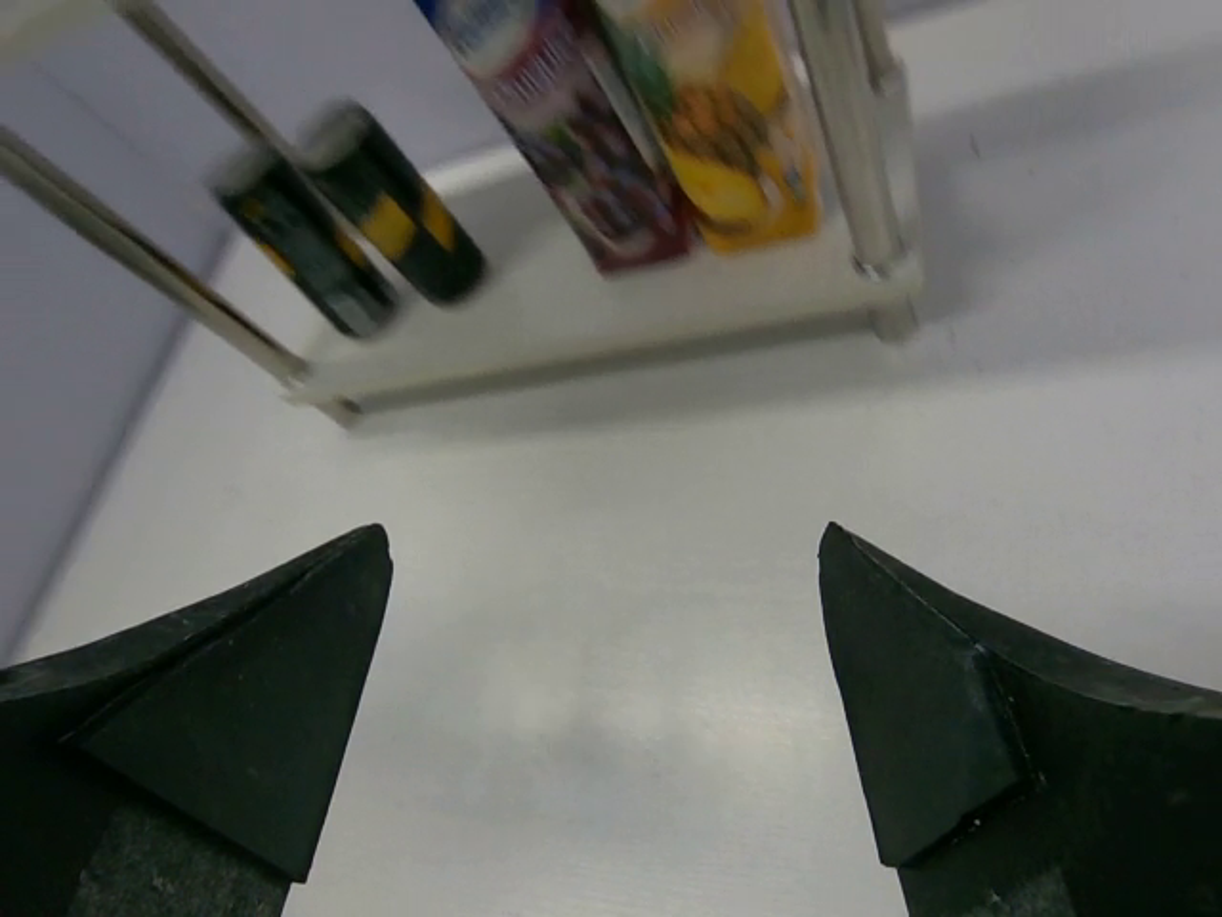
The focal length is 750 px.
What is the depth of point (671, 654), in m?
0.425
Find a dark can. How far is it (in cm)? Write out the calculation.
Pixel: (358, 167)
Edges: (317, 118), (466, 292)
Span in pixels = √((466 − 317)² + (292 − 118)²) = 229 px
Physical span ≈ 14.5 cm
Distance from the camera = focal length × physical span ÷ span in pixels = 750 × 14.5 ÷ 229 = 47.5 cm
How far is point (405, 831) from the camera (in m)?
0.439
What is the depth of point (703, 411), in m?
0.499
